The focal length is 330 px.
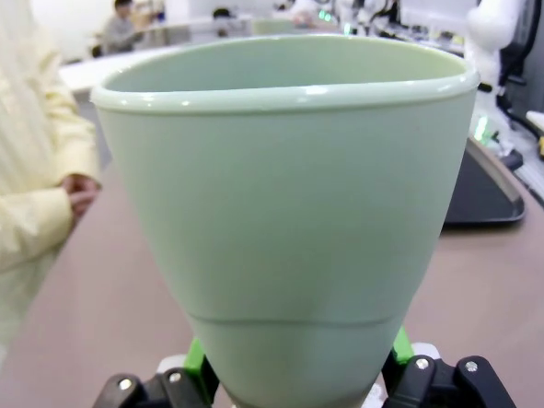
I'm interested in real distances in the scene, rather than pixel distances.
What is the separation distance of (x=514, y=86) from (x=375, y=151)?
382.5 centimetres

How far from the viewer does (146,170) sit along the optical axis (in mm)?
64

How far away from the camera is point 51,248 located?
17.14 inches

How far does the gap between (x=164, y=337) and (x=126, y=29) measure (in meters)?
3.523

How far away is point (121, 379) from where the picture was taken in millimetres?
87

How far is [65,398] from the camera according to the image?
0.593ft

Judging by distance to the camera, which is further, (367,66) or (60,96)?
(60,96)

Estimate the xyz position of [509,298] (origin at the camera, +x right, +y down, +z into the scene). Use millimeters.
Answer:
(219, 86, 244)

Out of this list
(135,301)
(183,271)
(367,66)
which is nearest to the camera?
(183,271)

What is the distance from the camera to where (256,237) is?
0.065 meters

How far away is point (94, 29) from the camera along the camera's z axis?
335.9cm

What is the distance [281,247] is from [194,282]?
24 millimetres

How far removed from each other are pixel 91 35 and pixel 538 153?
4.500 metres

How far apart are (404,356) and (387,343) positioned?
0.017 metres

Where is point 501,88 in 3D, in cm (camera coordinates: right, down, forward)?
(61.7, -31.5, 71.6)

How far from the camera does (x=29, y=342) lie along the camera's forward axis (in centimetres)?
21.6

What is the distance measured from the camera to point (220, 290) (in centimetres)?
7.4

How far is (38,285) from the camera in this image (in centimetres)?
43.6

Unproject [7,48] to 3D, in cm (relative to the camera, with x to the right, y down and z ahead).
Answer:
(-41.7, -24.9, 36.5)

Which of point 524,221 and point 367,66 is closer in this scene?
point 367,66

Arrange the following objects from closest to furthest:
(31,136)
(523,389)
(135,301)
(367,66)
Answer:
(367,66), (523,389), (135,301), (31,136)

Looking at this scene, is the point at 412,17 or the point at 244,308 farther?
the point at 412,17

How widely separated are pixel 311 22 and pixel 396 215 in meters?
2.018
